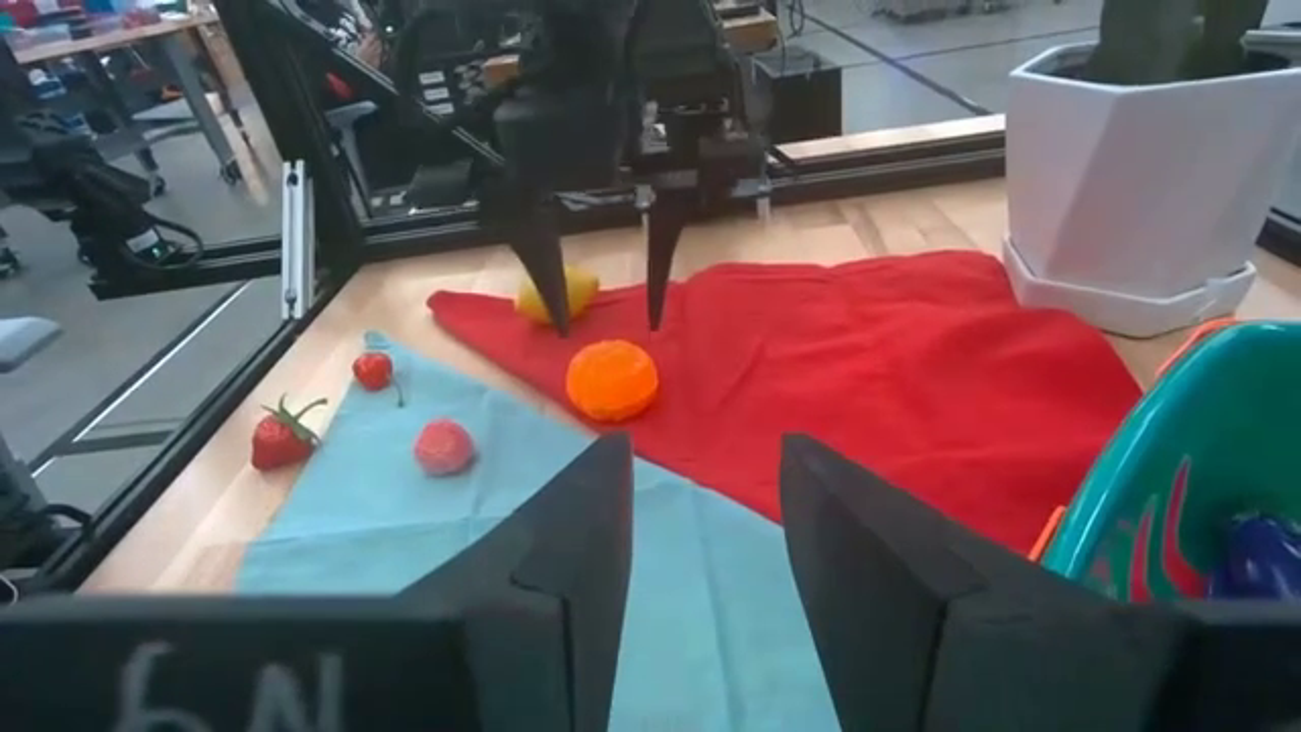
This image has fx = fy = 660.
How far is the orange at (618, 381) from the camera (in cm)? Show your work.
True size ~ 5.3 cm
Endpoints: (566, 381), (657, 381)
Apparent size = 657 - 566 = 91 px
Distance from the camera = focal length * true size / apparent size = 660 * 5.3 / 91 = 38.4 cm
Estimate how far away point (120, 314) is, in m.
3.020
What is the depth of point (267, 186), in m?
3.794
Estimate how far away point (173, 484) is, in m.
0.401
